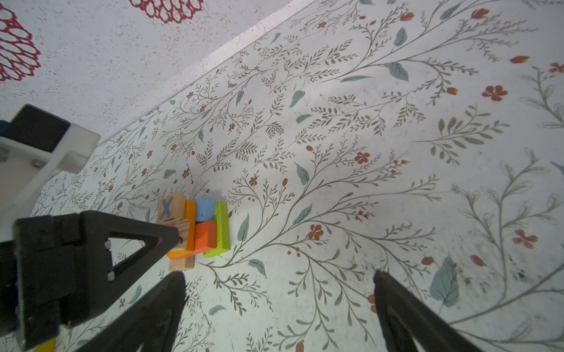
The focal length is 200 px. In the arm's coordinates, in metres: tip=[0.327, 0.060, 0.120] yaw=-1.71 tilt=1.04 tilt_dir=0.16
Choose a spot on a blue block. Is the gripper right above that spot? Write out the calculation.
Blue block: at (204, 203)
Going straight down, the gripper lands at: (332, 285)
Gap right in the image ≈ -0.140 m
Gap up in the image ≈ 0.086 m
Image right, in the arm's axes = (cos(yaw), sin(yaw)) = (cos(-1.71), sin(-1.71)) = (-0.139, -0.990)
Image up, in the arm's axes = (-sin(yaw), cos(yaw)) = (0.990, -0.139)
Move = gap right × image right + gap up × image up = -0.140 × (-0.139, -0.990) + 0.086 × (0.990, -0.139) = (0.105, 0.127) m
Goal = tip + move = (0.327, 0.060) + (0.105, 0.127) = (0.432, 0.187) m
Distance to move = √(0.105² + 0.127²) = 0.165 m
Lined up (within 0.02 m)? 0.165 ≥ 0.02, so no
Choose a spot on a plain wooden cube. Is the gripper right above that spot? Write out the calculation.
Plain wooden cube: at (173, 203)
Going straight down, the gripper lands at: (332, 285)
Gap right in the image ≈ -0.158 m
Gap up in the image ≈ 0.080 m
Image right, in the arm's axes = (cos(yaw), sin(yaw)) = (cos(-1.71), sin(-1.71)) = (-0.139, -0.990)
Image up, in the arm's axes = (-sin(yaw), cos(yaw)) = (0.990, -0.139)
Move = gap right × image right + gap up × image up = -0.158 × (-0.139, -0.990) + 0.080 × (0.990, -0.139) = (0.101, 0.145) m
Goal = tip + move = (0.327, 0.060) + (0.101, 0.145) = (0.428, 0.205) m
Distance to move = √(0.101² + 0.145²) = 0.177 m
Lined up (within 0.02 m)? 0.177 ≥ 0.02, so no
